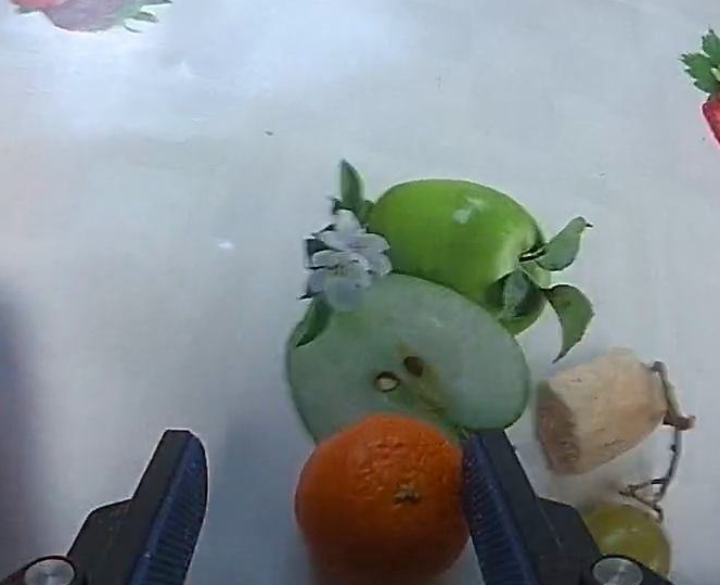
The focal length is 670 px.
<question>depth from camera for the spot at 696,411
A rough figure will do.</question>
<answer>0.17 metres</answer>
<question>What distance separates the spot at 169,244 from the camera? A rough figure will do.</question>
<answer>0.17 metres</answer>
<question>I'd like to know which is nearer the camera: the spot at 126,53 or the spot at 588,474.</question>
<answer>The spot at 588,474</answer>
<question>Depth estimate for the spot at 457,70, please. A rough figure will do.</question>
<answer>0.21 metres</answer>
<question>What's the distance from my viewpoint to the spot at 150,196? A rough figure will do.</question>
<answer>0.17 metres</answer>
